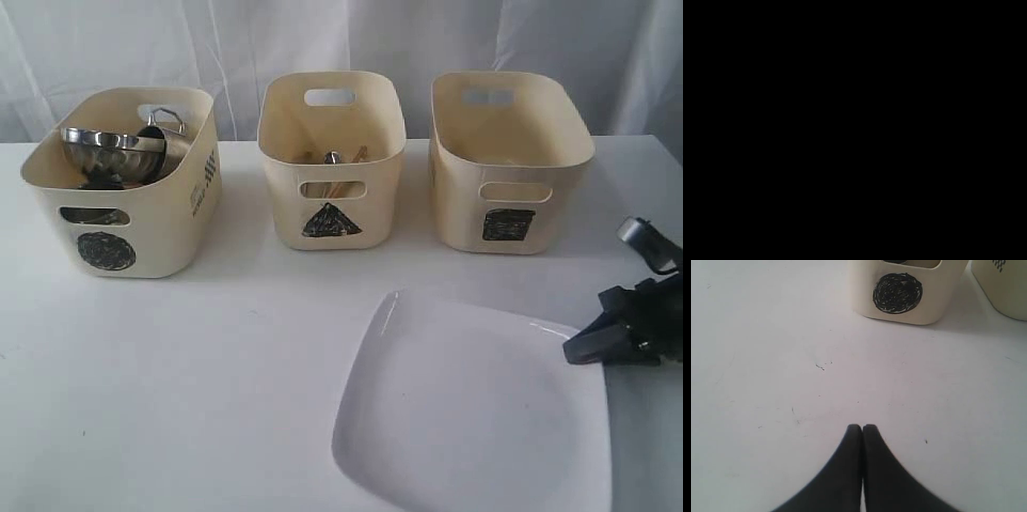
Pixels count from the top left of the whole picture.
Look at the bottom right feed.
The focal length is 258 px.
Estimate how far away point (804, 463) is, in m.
0.202
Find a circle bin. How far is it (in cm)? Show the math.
Pixel: (901, 291)
Endpoints: (849, 292), (952, 292)
Size in the image = 952 − 849 = 103 px
Real size ≈ 11.2 cm
Depth = focal length × real size / size in the image = 258 × 11.2 / 103 = 28.1 cm
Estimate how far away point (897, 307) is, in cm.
28.8
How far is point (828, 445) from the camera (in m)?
0.212
